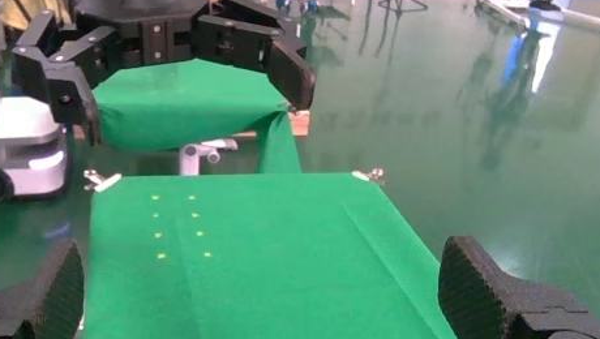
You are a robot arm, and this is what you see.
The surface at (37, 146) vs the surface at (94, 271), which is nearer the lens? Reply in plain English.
Going with the surface at (94, 271).
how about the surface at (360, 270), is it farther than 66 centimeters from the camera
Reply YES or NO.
YES.
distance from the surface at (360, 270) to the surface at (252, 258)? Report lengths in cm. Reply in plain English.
Around 17.4 centimeters, point to point.
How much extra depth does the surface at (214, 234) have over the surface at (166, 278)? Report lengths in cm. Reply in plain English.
Around 12.7 centimeters, I think.
